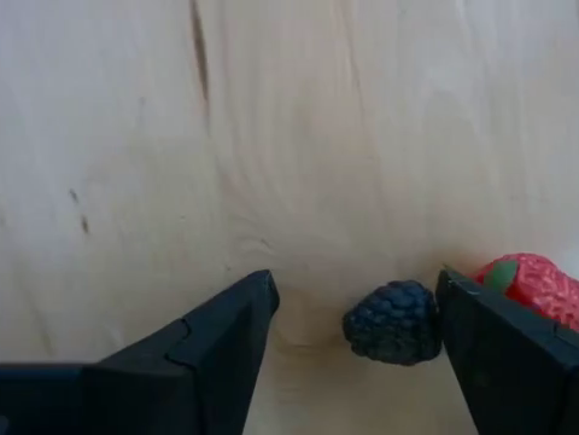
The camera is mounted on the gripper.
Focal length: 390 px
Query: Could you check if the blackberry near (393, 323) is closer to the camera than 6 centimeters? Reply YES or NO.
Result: NO.
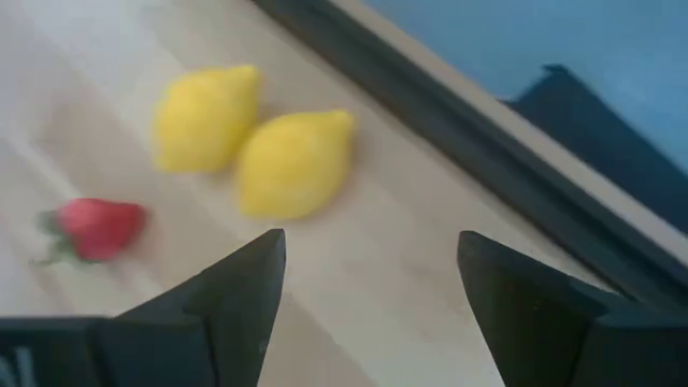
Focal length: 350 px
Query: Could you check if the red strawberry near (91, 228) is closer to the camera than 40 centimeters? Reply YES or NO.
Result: YES.
